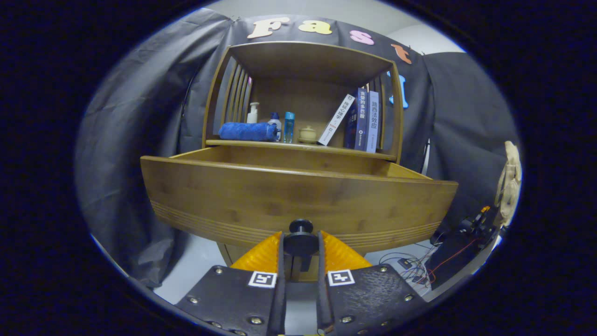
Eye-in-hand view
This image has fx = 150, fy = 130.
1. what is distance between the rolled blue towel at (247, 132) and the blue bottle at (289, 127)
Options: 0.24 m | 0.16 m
0.24 m
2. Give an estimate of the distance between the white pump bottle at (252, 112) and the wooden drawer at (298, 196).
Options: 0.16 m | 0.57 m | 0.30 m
0.57 m
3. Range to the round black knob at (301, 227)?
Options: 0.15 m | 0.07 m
0.15 m
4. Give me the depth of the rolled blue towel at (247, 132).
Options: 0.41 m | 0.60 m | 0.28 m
0.41 m
